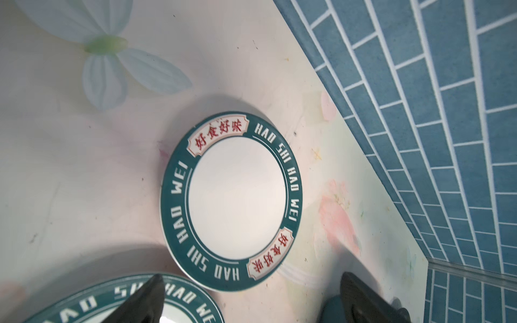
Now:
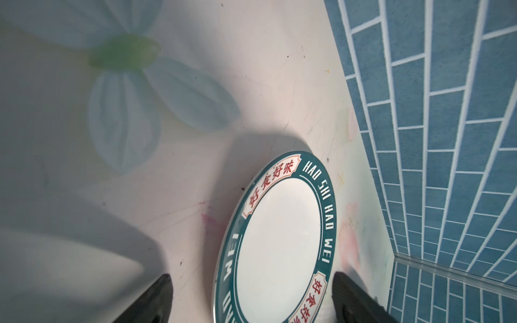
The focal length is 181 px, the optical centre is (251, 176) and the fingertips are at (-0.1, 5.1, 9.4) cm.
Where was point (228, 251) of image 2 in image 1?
[174, 173]
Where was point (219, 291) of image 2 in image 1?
[165, 198]
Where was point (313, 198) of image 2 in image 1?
[273, 159]
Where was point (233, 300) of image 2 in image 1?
[184, 215]
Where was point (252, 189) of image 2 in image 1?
[194, 131]
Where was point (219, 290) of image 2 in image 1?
[165, 198]
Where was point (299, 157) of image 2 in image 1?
[246, 118]
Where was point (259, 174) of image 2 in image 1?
[201, 122]
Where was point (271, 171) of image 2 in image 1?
[214, 123]
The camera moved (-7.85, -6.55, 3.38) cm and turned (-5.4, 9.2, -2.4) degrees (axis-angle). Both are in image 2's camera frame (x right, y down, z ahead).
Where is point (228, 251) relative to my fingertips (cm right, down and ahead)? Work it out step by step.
In image 1: (174, 173)
Lens distortion: small
With the camera's turn undone = (174, 173) rotated by (5.4, -9.2, 2.4) degrees = (137, 151)
Shift in y = 151 - 251 = -100 px
Pixels from centre = 151 - 176 = -25 px
Depth = (focal length * move down - pixels from centre * move ahead) / shift = (181 * (-6.55) - (-25) * 3.38) / (-100) = (-1185.55 - (-84.5)) / (-100) = -1101.05 / (-100) = 11.0 cm
Right of the camera: about -1.4 cm
Down from the camera: about 4.3 cm
Offset = (right, down, depth) - fingertips = (-1.4, 4.3, 11.0) - (-0.1, 5.1, 9.4) = (-1.3, -0.8, 1.6) cm
Would the fingertips close on that exact spot? no
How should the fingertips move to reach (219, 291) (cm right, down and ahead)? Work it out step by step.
In image 1: (165, 198)
Lens distortion: small
With the camera's turn undone = (165, 198) rotated by (5.4, -9.2, 2.4) degrees = (126, 178)
Shift in y = 178 - 291 = -113 px
Pixels from centre = 178 - 176 = 2 px
Depth = (focal length * move down - pixels from centre * move ahead) / shift = (181 * (-6.55) - 2 * 3.38) / (-113) = (-1185.55 - 6.76) / (-113) = -1192.31 / (-113) = 10.6 cm
Right of the camera: about -1.9 cm
Down from the camera: about 6.3 cm
Offset = (right, down, depth) - fingertips = (-1.9, 6.3, 10.6) - (-0.1, 5.1, 9.4) = (-1.8, 1.2, 1.2) cm
Would the fingertips close on that exact spot? maybe
